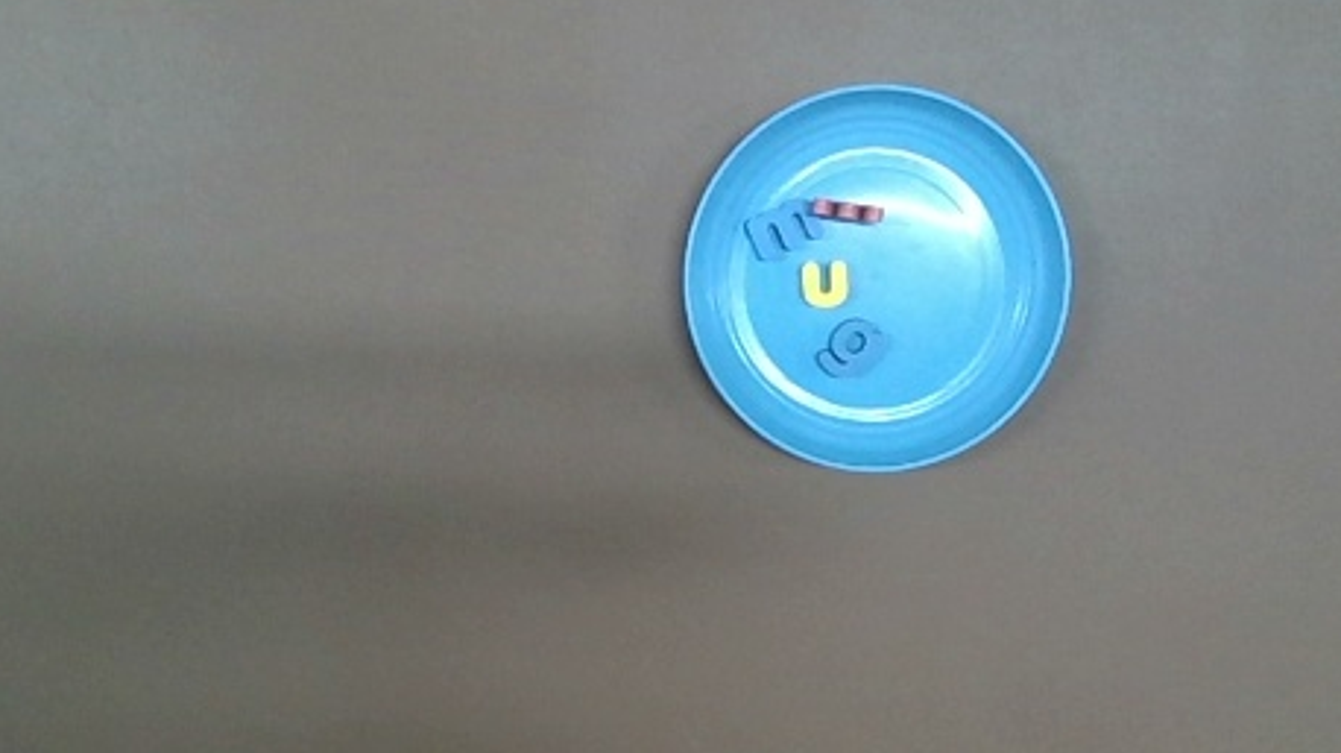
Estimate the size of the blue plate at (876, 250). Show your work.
Physical size: about 19.7 cm
Edge pixels: (878, 86), (878, 470)
Apparent size = 470 - 86 = 384 px
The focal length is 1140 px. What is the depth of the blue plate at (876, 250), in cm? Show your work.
Distance from the camera = focal length * physical size / apparent size = 1140 * 19.7 / 384 = 58.5 cm
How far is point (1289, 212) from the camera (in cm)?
59.5
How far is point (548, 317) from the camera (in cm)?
60.8
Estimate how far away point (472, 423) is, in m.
0.62
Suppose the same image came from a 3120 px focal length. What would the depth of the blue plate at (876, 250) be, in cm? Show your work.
Distance from the camera = focal length * physical size / apparent size = 3120 * 19.7 / 384 = 160.1 cm
